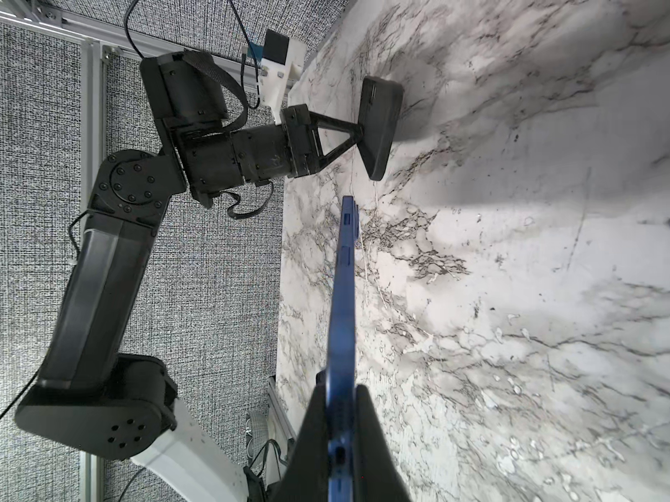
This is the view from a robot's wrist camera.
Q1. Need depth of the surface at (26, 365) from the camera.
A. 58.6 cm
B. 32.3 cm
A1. A

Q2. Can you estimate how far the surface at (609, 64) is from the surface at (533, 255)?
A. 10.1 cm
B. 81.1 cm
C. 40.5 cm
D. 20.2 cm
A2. A

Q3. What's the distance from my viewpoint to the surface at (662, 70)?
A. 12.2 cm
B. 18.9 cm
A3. A

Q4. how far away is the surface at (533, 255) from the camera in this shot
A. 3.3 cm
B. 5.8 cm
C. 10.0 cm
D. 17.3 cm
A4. D

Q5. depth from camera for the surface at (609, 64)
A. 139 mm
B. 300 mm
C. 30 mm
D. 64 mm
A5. A

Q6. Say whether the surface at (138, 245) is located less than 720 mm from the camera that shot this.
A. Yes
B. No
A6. A

